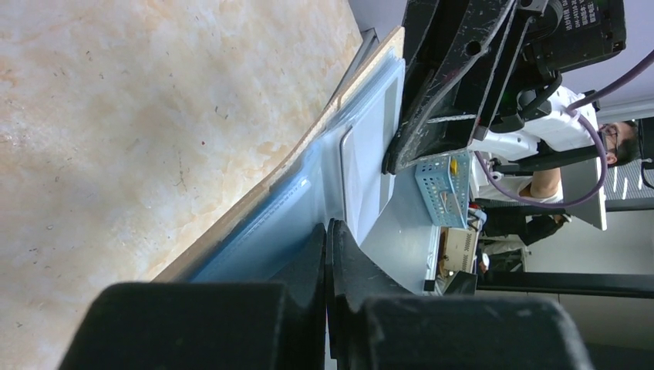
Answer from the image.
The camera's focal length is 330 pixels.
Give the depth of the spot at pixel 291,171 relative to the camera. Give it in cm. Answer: 12.2 cm
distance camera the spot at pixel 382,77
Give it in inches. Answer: 6.0 in
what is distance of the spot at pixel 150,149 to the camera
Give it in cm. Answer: 25.1 cm
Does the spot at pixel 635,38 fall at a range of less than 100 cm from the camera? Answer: yes
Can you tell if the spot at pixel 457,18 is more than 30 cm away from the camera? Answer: no
